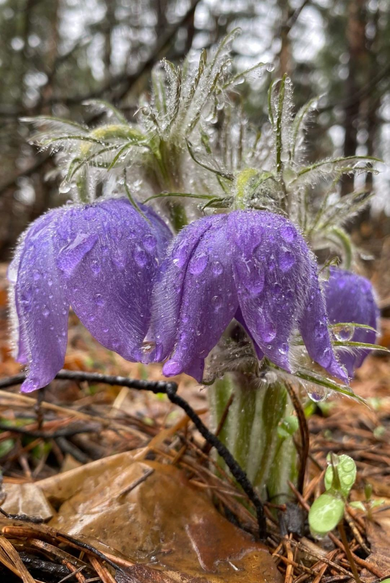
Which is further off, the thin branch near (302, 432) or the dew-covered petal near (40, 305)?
The thin branch.

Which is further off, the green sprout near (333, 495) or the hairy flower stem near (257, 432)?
The hairy flower stem.

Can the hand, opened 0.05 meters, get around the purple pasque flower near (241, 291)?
Yes.

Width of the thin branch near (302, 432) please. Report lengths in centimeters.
Around 0.2 centimeters.

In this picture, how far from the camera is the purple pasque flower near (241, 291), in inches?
Around 6.4 inches.

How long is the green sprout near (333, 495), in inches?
Around 0.8 inches.

